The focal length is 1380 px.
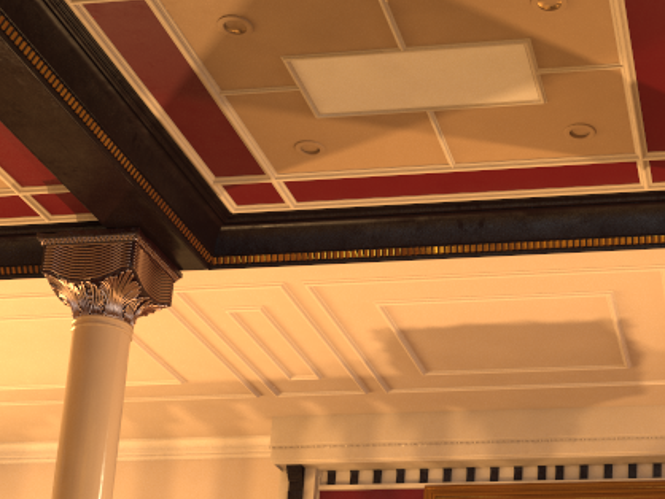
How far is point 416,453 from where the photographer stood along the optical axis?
12788mm

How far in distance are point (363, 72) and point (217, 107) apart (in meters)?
0.94

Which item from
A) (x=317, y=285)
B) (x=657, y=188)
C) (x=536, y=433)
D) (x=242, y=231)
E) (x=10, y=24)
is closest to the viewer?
(x=10, y=24)

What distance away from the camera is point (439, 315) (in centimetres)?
1084

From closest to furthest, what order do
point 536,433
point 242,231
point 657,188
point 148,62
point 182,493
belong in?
point 148,62, point 657,188, point 242,231, point 536,433, point 182,493

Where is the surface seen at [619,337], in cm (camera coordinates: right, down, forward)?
(225, 66, 1087)

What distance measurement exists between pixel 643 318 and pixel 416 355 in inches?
79.7

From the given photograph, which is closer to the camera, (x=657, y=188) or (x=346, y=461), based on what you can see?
(x=657, y=188)

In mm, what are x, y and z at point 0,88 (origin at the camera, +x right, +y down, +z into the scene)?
(-1653, -761, 7630)

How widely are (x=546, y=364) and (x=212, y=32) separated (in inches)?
201

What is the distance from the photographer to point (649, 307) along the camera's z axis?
10.4 m

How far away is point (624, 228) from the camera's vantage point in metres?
8.61

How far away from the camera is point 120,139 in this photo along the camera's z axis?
8.22 metres

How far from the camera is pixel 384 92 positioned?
7.87m

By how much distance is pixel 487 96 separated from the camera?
7.79 m

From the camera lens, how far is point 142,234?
896 centimetres

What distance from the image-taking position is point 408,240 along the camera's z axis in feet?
29.6

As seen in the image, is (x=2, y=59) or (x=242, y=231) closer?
(x=2, y=59)

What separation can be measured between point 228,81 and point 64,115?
865mm

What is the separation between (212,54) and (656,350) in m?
4.99

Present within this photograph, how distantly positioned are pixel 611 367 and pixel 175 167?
447 centimetres

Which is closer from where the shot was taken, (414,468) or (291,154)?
(291,154)

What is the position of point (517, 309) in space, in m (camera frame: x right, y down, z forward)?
(1.39, 0.43, 10.60)
